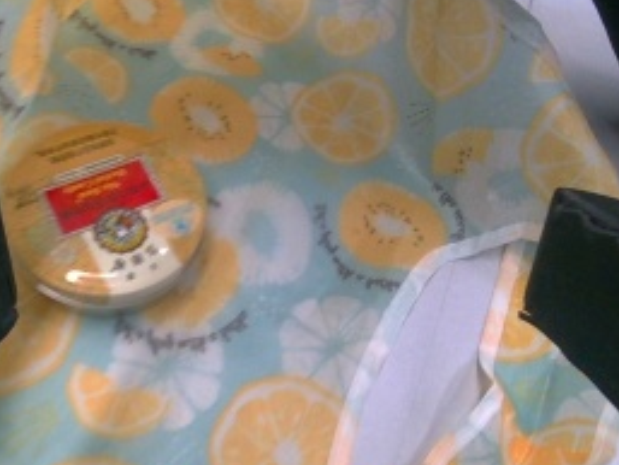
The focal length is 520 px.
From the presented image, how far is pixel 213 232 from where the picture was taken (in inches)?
8.09

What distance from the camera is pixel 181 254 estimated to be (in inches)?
6.80

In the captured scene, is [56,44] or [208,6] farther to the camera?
[208,6]

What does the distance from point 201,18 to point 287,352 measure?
0.570ft

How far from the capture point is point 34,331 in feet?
0.54

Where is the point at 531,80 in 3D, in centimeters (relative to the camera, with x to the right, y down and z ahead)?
(7.9, -5.5, 20.5)

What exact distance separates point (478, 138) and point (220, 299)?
123 millimetres

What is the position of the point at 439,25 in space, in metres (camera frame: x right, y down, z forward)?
(0.049, -0.079, 0.212)

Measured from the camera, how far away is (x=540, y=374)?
0.22 metres

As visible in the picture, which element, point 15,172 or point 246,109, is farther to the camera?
point 246,109

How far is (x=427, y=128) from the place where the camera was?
0.24m

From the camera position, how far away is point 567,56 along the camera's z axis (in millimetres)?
338

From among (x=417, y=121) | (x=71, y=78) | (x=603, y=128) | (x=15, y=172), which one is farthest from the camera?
(x=603, y=128)

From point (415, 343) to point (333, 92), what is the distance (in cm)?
12.6

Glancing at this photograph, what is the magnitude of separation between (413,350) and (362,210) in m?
0.06

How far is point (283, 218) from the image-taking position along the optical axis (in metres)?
0.22

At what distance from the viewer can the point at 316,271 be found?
0.697 feet
